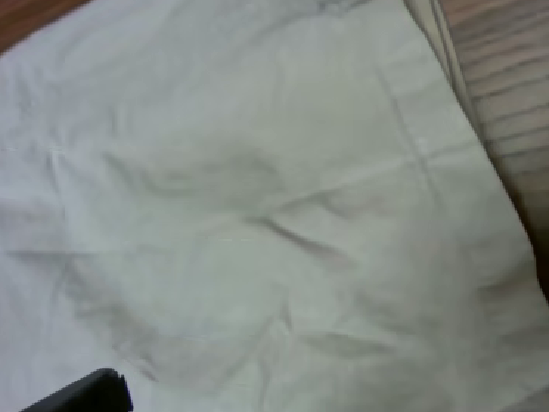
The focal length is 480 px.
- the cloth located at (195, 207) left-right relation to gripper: left
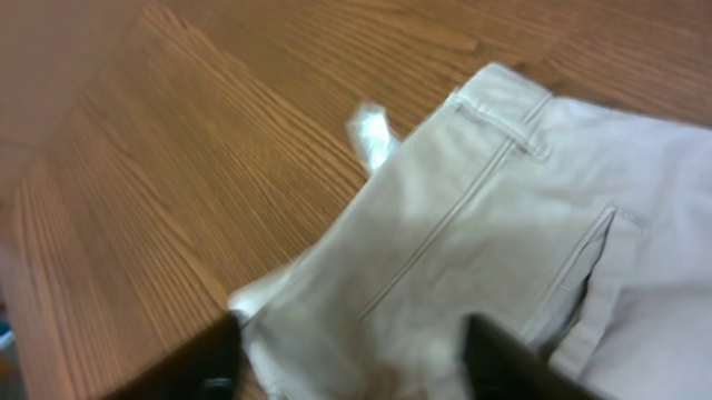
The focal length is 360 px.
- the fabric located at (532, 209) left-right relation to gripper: right
